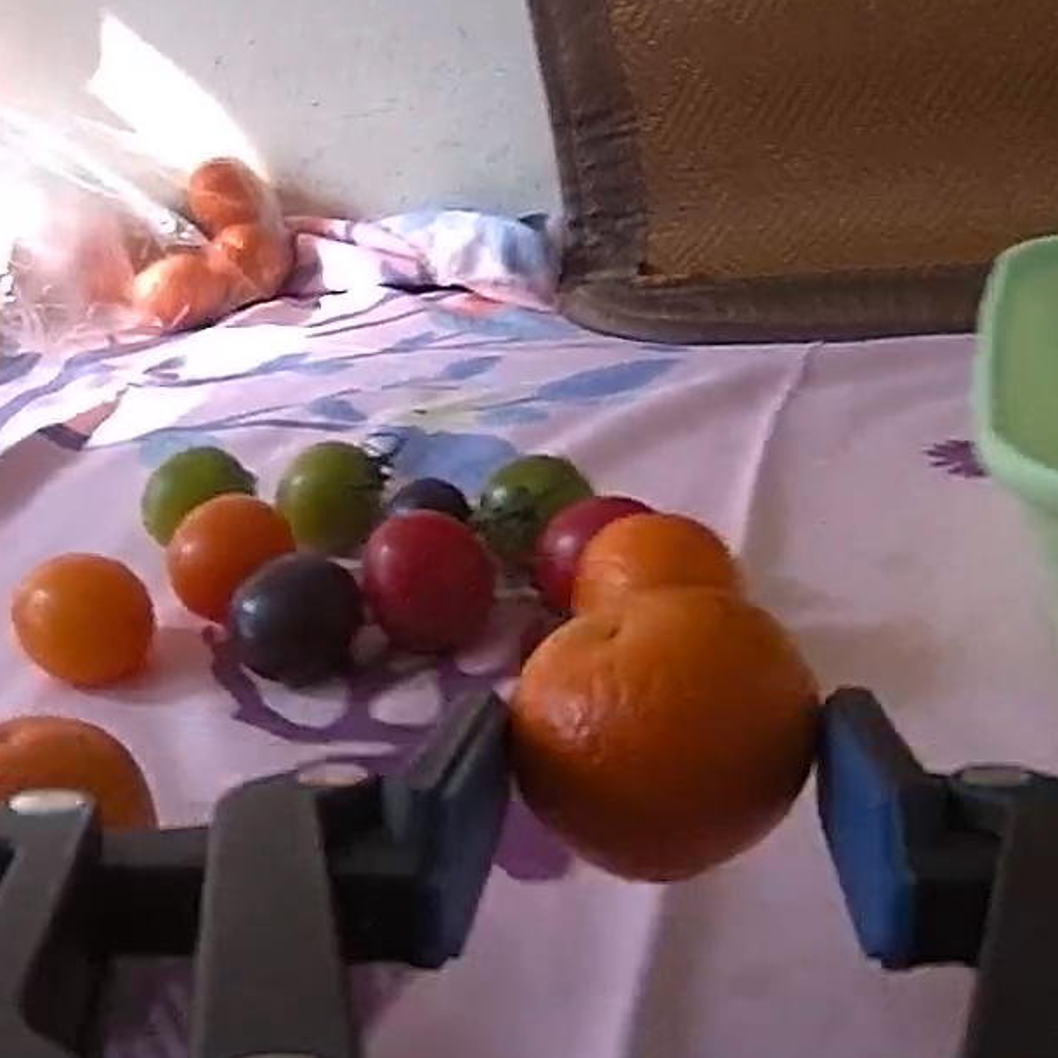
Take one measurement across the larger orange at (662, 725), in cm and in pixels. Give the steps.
Real size ~ 2.9 cm
Endpoints: (605, 611), (729, 859)
Size in pixels = sqrt((729 - 605)**2 + (859 - 611)**2) = 277 px
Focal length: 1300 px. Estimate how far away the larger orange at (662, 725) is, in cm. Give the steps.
Distance = focal length * real size / size in pixels = 1300 * 2.9 / 277 = 13.6 cm
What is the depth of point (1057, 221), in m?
0.489
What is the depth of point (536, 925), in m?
0.195
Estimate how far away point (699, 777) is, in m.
0.124
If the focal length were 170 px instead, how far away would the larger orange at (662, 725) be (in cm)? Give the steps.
Distance = focal length * real size / size in pixels = 170 * 2.9 / 277 = 1.8 cm
